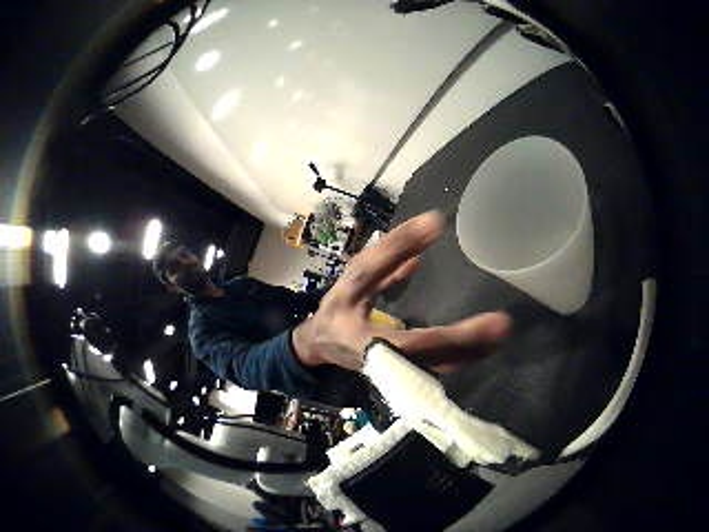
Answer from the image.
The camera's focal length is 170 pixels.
From the camera's point of view, which is nearer: the surface at (x=490, y=284) or the surface at (x=309, y=211)? Answer: the surface at (x=490, y=284)
Check which of the surface at (x=300, y=231) and the surface at (x=459, y=227) is farther from the camera. Answer: the surface at (x=300, y=231)
Tell me the distance from the viewpoint to the surface at (x=273, y=258). (Unit: metres) Answer: about 5.86 m
checking depth order, the surface at (x=364, y=140) or the surface at (x=271, y=193) nearer the camera? Answer: the surface at (x=364, y=140)
Say how far the surface at (x=490, y=284) is from the surface at (x=459, y=227). (Unit: metres) Answer: about 0.19 m
How far would I have to move to get from the surface at (x=309, y=211) to the surface at (x=271, y=193) in a straight line in metres? Answer: about 0.60 m
